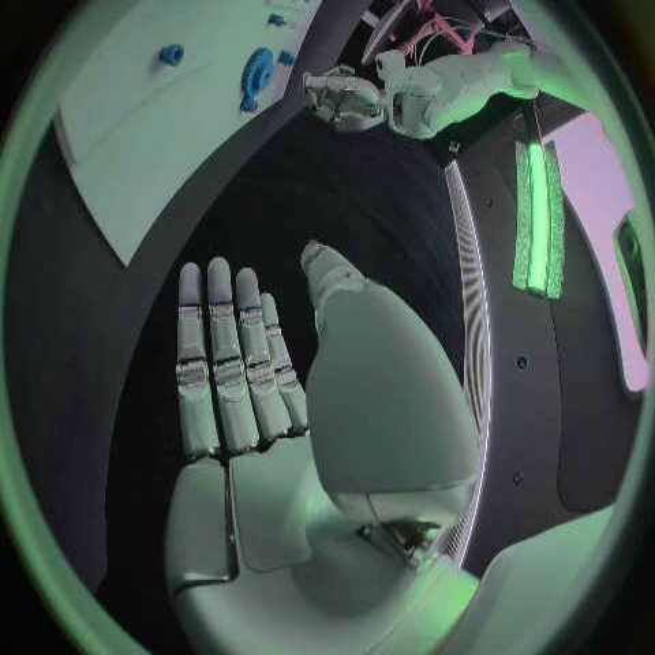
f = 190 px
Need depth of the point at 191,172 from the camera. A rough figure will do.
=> 165 mm
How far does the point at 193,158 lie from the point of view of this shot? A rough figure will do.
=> 152 mm
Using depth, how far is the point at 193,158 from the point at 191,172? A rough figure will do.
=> 17 mm
